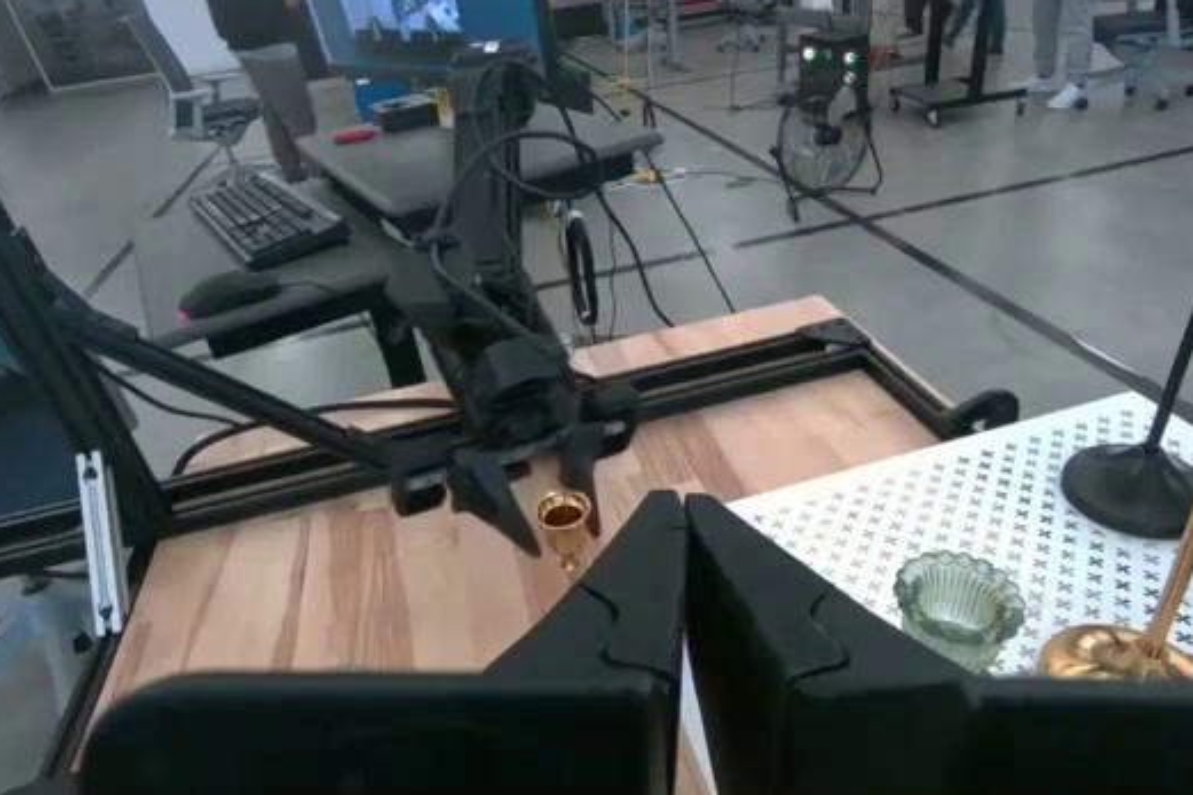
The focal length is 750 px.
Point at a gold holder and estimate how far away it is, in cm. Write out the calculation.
Pixel: (562, 514)
Edges: (564, 491), (564, 569)
Size in pixels = 569 - 491 = 78 px
True size ≈ 4.7 cm
Distance from the camera = focal length * true size / size in pixels = 750 * 4.7 / 78 = 45.2 cm
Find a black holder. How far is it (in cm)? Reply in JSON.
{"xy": [1127, 484], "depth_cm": 37.5}
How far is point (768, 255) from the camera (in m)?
3.224
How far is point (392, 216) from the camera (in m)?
1.040
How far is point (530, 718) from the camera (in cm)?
3.5
